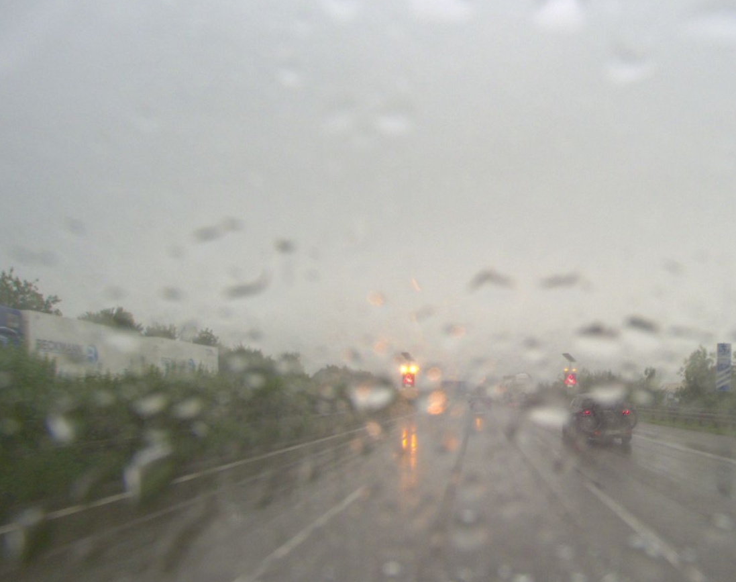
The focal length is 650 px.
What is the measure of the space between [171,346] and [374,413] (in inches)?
486

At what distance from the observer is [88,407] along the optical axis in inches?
471

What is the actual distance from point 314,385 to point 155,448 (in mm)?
17154

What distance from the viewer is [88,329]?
2804 centimetres

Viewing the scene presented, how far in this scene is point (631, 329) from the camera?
95.4ft

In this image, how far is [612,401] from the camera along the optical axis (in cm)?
1765

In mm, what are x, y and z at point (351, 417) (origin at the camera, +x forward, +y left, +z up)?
(32283, 593, -6315)

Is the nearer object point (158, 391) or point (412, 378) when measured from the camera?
point (158, 391)

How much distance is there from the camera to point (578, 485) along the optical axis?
56.7 ft

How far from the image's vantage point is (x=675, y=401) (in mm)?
28036

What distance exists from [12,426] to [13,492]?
1.16m

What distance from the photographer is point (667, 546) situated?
18.7ft

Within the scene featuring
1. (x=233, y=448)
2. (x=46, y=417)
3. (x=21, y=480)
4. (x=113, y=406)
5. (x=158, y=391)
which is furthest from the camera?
(x=233, y=448)

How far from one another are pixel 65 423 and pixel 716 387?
26.2m

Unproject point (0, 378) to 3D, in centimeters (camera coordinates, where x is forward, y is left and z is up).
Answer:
(1068, 535, -139)

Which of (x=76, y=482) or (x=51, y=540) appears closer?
(x=51, y=540)

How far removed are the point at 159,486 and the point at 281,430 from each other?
997 centimetres

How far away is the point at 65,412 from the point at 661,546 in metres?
9.47

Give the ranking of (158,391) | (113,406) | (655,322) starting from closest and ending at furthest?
(113,406) → (158,391) → (655,322)

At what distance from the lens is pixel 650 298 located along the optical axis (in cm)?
2897

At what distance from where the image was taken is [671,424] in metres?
28.0

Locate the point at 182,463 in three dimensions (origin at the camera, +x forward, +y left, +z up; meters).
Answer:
(14.51, 3.87, -3.76)

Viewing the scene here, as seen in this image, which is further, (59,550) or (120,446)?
(120,446)
